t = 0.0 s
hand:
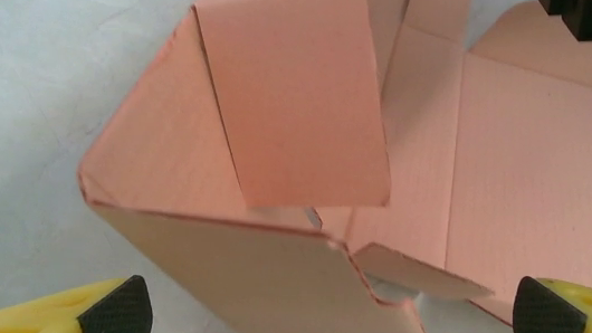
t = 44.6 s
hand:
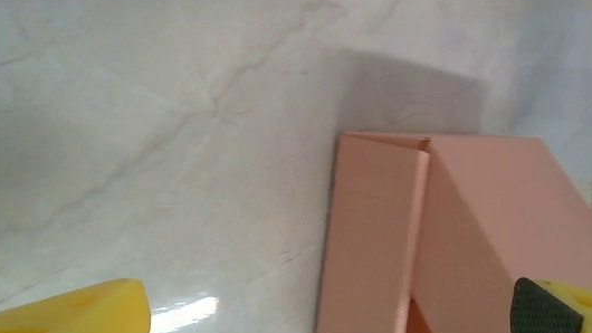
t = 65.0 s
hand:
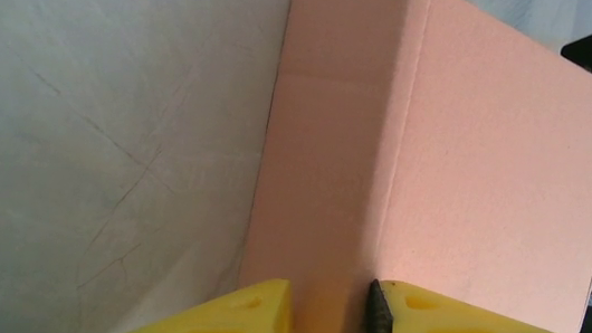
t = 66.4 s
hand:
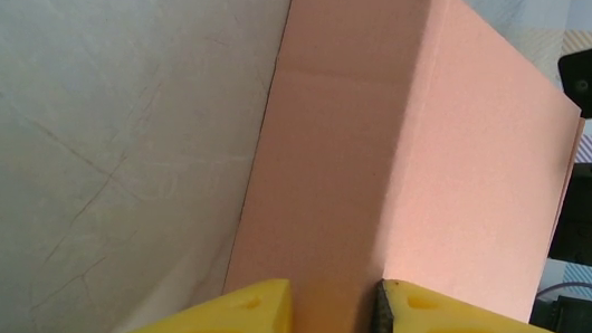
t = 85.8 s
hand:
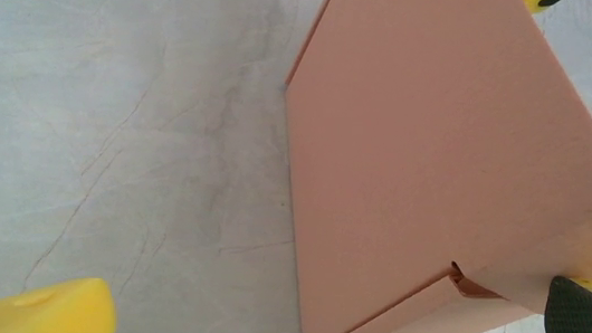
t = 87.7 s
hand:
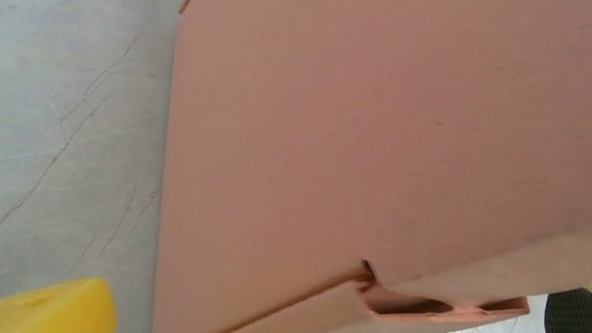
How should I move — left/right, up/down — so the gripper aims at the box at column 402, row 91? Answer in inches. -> right by 0.4 and up by 1.9
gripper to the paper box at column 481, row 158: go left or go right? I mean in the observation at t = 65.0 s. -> right
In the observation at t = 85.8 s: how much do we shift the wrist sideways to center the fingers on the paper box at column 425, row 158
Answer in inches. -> right by 1.0
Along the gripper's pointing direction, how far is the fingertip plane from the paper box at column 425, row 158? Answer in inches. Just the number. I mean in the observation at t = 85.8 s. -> 1.3
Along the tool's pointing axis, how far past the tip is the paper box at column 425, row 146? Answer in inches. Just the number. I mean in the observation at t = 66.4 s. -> 0.7
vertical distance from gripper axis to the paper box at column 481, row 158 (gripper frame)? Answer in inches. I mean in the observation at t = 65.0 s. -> up by 0.7
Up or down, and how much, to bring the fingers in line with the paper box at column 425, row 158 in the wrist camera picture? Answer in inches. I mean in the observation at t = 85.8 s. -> up by 0.6
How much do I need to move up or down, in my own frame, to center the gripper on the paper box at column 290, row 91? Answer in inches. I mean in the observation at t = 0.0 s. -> up by 1.6
